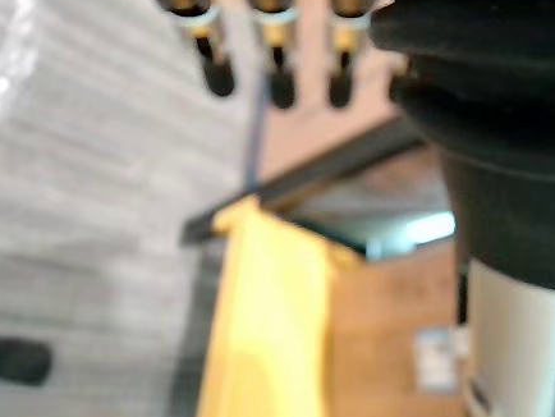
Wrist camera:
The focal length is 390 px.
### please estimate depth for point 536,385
Approximately 14.4 centimetres.

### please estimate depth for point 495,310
Approximately 13.1 centimetres.

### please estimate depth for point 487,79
Approximately 7.0 centimetres.

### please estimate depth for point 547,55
Approximately 5.6 centimetres.

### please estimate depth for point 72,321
Approximately 54.4 centimetres.

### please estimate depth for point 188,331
Approximately 64.6 centimetres.

